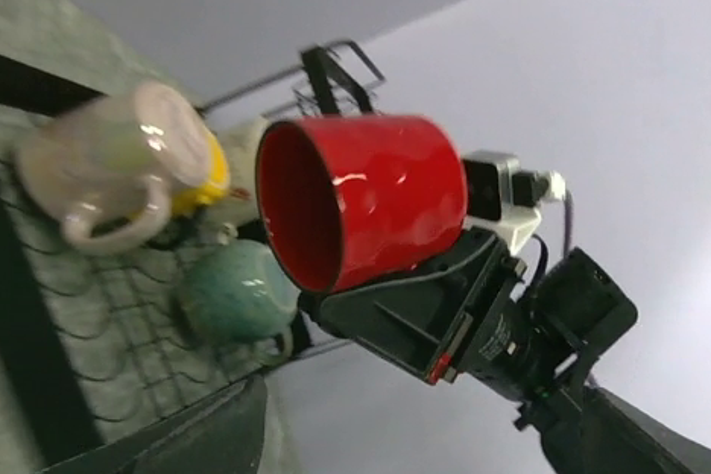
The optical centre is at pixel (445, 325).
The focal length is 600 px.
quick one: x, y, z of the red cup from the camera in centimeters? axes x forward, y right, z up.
(28.2, -4.0, 6.1)
